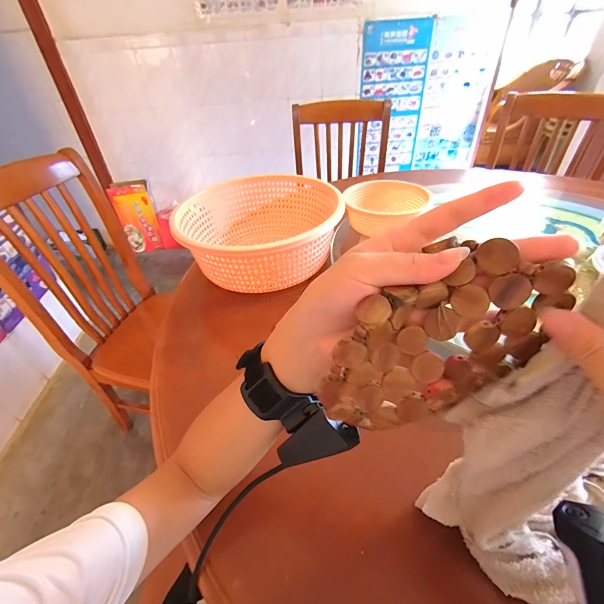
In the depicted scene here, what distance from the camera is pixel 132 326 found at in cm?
108.3

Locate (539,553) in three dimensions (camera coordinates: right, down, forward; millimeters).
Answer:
(189, 201, 255)

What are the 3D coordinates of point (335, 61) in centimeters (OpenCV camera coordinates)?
(19.4, -137.7, 182.4)

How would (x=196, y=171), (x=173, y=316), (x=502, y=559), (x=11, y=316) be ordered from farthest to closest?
(x=196, y=171)
(x=11, y=316)
(x=173, y=316)
(x=502, y=559)

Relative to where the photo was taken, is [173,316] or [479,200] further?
[173,316]

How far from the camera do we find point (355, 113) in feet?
4.313

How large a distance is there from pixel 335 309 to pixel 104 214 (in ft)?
3.611

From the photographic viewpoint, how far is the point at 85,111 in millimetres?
1899

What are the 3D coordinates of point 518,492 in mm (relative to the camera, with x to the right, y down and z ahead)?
(146, 128, 216)

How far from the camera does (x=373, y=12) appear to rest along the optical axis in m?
1.693

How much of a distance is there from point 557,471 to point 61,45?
8.366ft

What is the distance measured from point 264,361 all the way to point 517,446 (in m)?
0.167

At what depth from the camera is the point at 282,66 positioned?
1852 millimetres

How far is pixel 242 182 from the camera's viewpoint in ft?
2.324

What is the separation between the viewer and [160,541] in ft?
0.805

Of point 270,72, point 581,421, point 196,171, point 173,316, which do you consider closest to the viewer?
point 581,421

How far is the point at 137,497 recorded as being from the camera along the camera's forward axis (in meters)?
0.254

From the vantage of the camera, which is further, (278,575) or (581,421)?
(278,575)

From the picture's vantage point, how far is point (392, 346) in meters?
0.184

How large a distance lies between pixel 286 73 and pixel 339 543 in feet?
7.326

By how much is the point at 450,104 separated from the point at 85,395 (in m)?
2.520

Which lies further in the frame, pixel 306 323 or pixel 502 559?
pixel 502 559

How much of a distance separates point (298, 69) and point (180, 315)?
6.279ft
